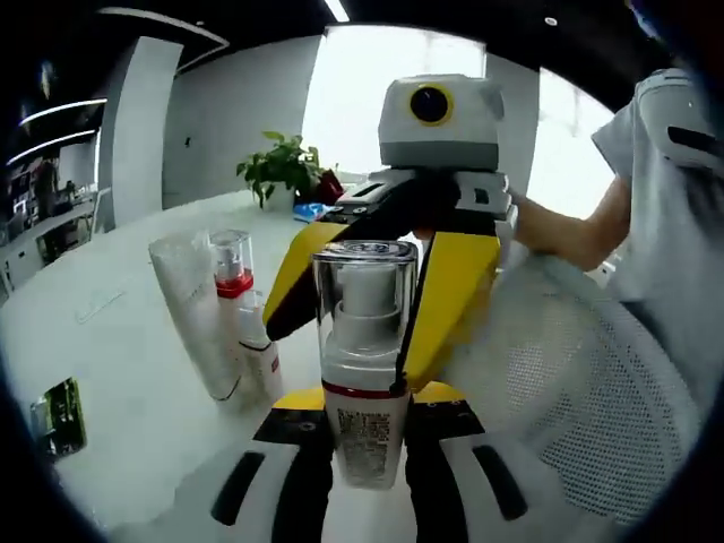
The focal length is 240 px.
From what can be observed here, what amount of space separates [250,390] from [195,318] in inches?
5.01

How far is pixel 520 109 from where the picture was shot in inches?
64.22

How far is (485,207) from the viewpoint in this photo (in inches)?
3.41

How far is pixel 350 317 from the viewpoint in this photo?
6.4cm

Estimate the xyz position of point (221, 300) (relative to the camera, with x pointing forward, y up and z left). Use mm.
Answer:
(170, -23, 120)

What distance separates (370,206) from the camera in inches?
4.11

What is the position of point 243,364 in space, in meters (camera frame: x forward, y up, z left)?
(0.192, -0.087, 0.116)

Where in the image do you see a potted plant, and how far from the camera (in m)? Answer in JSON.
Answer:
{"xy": [281, 175], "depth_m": 0.840}

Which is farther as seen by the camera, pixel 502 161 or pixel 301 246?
pixel 502 161

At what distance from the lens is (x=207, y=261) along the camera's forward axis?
0.148m

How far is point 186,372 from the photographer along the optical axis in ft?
0.682

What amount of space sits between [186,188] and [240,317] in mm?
3320

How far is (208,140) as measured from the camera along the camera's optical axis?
210.2cm

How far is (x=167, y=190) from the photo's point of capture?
2.310 m

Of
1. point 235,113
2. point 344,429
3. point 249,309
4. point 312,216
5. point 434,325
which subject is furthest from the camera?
point 235,113

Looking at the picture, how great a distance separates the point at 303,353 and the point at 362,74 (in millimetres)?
2580

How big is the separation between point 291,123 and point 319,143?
1.301 feet

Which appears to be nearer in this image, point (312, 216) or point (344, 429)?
point (344, 429)

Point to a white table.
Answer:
(125,385)
